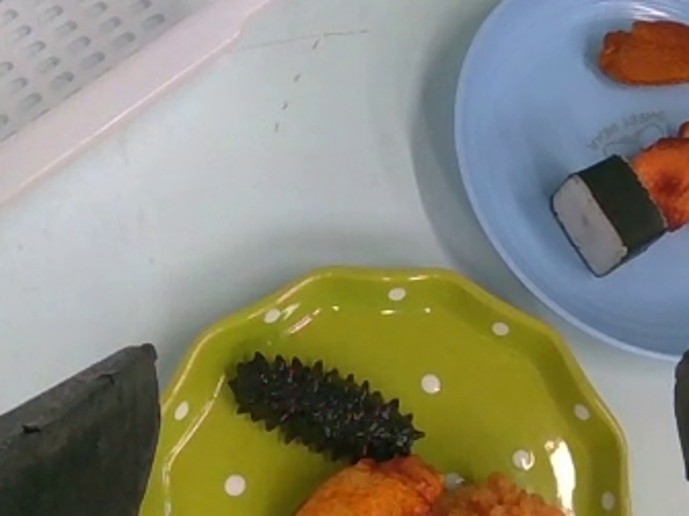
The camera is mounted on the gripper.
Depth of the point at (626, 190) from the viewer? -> Approx. 13.9 in
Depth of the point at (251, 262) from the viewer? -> Approx. 14.7 in
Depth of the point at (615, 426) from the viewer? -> Approx. 13.6 in
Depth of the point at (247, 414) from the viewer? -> Approx. 13.4 in
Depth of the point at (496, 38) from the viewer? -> Approx. 15.6 in
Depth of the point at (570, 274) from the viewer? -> Approx. 15.0 in
